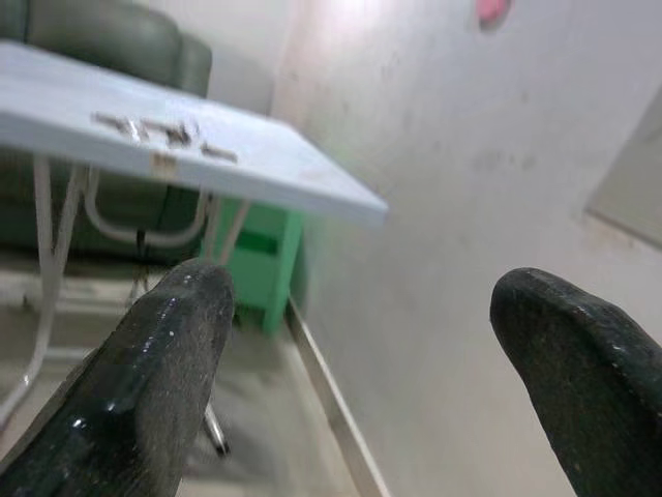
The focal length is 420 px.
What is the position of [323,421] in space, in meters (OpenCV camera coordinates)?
(-0.041, 0.505, 1.202)

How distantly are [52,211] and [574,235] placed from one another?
100.7 centimetres

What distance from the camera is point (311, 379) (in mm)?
1332

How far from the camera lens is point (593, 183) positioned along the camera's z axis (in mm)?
709

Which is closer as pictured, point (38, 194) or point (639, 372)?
point (639, 372)

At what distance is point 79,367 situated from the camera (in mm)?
63

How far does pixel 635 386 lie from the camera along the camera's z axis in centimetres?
6.1

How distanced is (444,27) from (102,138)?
887 millimetres

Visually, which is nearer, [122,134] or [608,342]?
[608,342]

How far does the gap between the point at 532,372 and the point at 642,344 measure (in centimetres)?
2.4

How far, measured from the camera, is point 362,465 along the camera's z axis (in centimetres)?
105.5

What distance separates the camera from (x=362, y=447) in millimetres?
1072

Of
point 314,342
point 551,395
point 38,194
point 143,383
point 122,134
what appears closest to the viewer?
point 143,383

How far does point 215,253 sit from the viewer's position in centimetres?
106.8

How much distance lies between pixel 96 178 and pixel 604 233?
1.04 metres

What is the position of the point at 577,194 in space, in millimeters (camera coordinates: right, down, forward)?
(415, -88, 728)

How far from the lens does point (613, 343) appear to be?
0.07m

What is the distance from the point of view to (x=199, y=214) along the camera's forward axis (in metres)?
1.07

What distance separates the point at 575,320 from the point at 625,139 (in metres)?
0.76

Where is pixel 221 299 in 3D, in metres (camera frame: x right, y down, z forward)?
(-0.026, 0.012, 0.094)

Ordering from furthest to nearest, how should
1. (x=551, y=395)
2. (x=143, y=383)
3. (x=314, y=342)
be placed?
(x=314, y=342) → (x=551, y=395) → (x=143, y=383)

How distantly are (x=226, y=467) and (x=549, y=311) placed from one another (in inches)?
41.76
